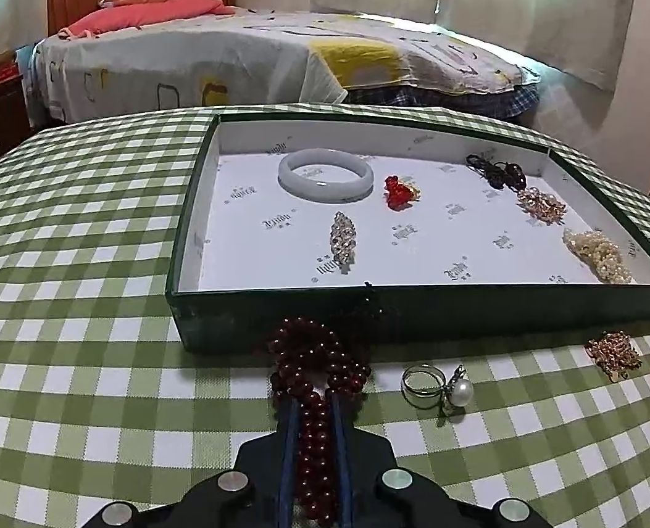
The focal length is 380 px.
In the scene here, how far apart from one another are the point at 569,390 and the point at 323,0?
2.322 m

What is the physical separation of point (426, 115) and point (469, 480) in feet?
1.645

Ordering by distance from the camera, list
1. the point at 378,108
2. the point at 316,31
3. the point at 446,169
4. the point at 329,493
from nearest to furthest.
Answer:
the point at 329,493, the point at 446,169, the point at 378,108, the point at 316,31

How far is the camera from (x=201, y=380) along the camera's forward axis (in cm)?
14.0

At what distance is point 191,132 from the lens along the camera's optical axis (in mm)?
343

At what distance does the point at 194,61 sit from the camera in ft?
2.128

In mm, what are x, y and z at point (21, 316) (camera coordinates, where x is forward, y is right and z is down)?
(151, -160, 22)

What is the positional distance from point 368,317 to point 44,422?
5.57 inches

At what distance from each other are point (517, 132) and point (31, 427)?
0.678m

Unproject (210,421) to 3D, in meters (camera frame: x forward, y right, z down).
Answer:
(0.127, -0.042, 0.057)

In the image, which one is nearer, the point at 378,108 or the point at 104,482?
the point at 104,482

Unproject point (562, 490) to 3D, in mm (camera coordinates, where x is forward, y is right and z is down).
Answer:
(111, 98, 88)

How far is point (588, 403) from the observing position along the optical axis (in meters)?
0.145

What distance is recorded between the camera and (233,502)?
62mm

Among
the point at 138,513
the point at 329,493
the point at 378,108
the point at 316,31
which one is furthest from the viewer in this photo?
the point at 316,31

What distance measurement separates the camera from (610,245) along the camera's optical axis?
0.222 metres

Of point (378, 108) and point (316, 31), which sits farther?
point (316, 31)

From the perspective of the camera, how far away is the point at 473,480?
116 mm

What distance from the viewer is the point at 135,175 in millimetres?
271

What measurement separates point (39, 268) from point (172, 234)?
0.088 m

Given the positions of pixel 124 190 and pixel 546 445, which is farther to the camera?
pixel 124 190

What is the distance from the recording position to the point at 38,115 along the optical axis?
1550mm

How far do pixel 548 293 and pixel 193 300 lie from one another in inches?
6.02
